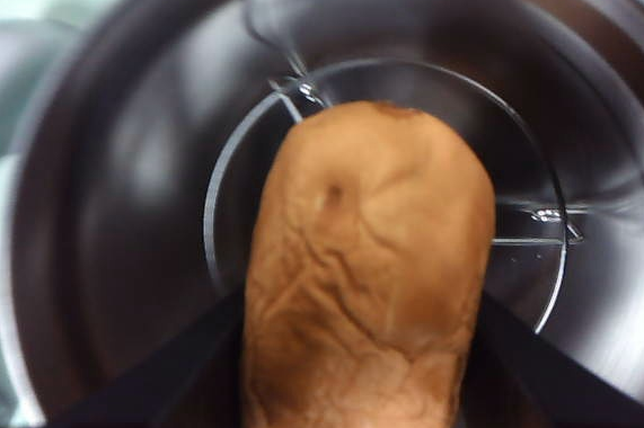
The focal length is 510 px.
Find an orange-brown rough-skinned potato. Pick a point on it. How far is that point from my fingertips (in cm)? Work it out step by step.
Where the fingertips would meet: pixel (355, 290), depth: about 12.3 cm
Orange-brown rough-skinned potato: pixel (376, 223), depth: about 7.3 cm
Ahead = object depth - fingertip depth = 7.3 - 12.3 = -5.0 cm
Right of the fingertips: about 0.3 cm
Down from the fingertips: about -2.2 cm
Total distance = sqrt(ahead^2 + right^2 + down^2) = sqrt((-5.0)^2 + 0.3^2 + (-2.2)^2) = 5.5 cm
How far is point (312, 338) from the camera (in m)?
0.074
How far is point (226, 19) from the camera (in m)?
0.119
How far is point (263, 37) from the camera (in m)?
0.123
